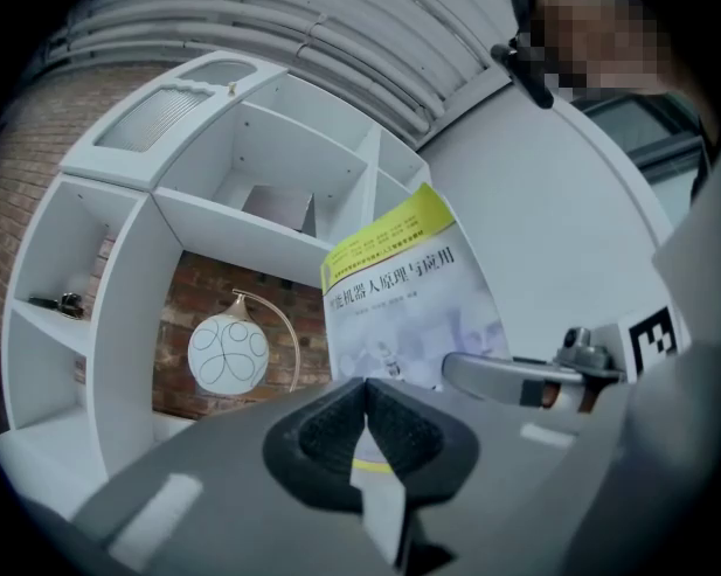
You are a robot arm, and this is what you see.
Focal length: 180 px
The camera sees the yellow-banded cover at column 408, row 305 at a depth of 0.157 m.
The yellow-banded cover at column 408, row 305 and the spot at pixel column 415, row 226 are 0.077 m apart.
As the crow flies, the spot at pixel column 513, row 299 to the white cubby shelf at column 254, row 167 is 1.032 m.
Looking through the camera, the spot at pixel column 282, row 302 is about 0.530 m away.
